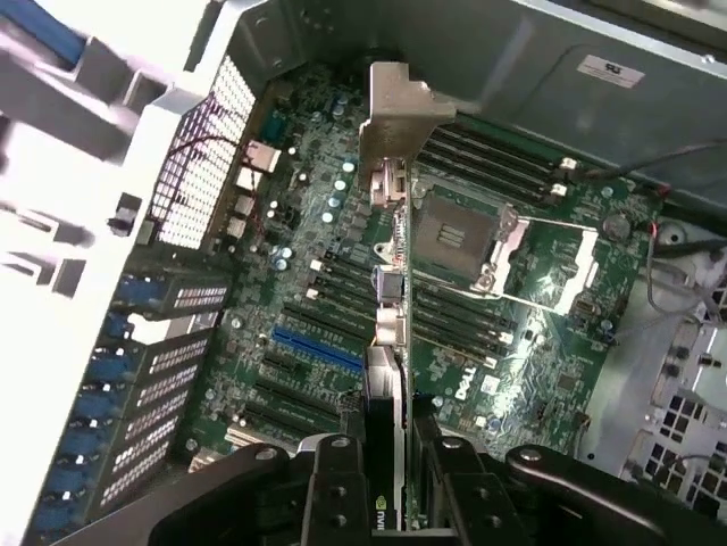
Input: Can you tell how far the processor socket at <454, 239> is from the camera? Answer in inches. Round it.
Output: Somewhere near 13 inches.
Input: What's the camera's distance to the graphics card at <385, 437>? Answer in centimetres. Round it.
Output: Its depth is about 14 centimetres.
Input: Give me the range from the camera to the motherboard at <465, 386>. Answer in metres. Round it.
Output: 0.34 metres.
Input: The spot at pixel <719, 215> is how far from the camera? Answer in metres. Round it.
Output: Approximately 0.34 metres.
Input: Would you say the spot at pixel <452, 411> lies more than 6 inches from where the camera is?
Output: Yes
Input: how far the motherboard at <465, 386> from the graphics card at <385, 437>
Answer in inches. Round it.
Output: About 9 inches apart.
